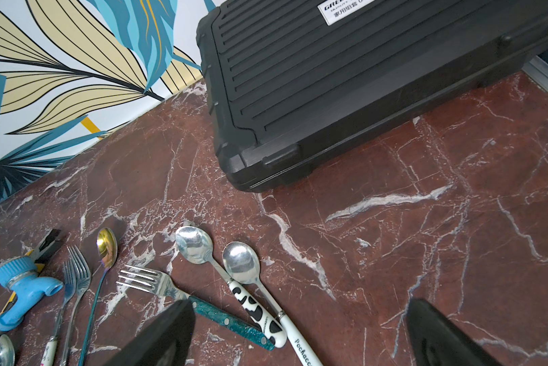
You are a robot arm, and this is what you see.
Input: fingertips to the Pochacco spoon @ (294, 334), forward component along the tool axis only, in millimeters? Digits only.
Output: 69
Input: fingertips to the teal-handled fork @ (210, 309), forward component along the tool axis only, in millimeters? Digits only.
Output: 103
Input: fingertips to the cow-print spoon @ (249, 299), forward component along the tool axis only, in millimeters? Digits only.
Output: 100
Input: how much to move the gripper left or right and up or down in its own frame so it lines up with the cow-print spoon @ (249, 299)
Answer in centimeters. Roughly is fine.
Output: left: 5 and down: 12
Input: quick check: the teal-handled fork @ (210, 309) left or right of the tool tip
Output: left
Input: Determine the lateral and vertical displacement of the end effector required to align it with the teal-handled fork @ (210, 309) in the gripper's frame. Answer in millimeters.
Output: left: 99 and down: 145
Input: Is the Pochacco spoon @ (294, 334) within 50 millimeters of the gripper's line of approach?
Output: No
